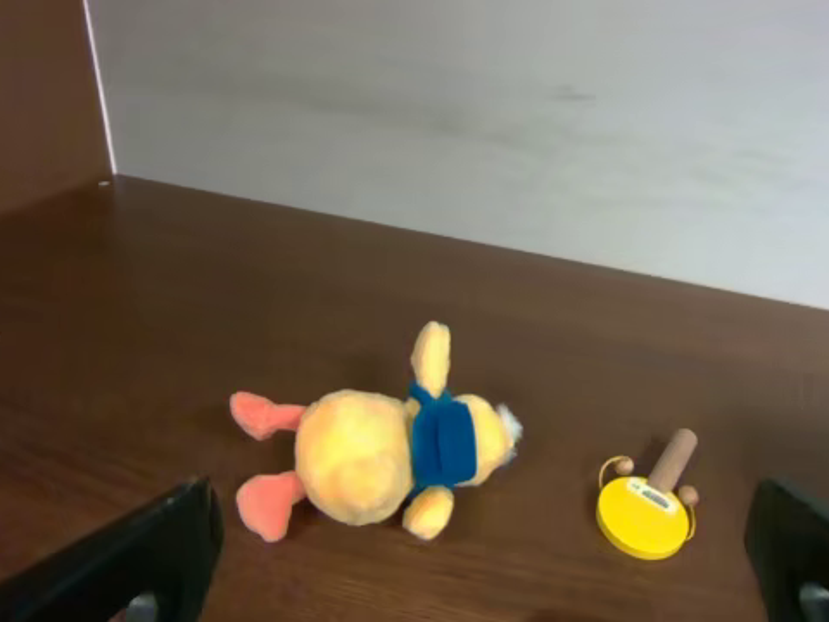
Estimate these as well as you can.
gripper translation to the yellow disc toy at [645, 519]: Right: 8.8 cm, then down: 16.7 cm, then forward: 15.8 cm
the yellow plush toy at [387, 450] distance along gripper axis: 14.4 cm
fingertip-to-yellow plush toy at [387, 450] lateral offset: Left: 4.8 cm
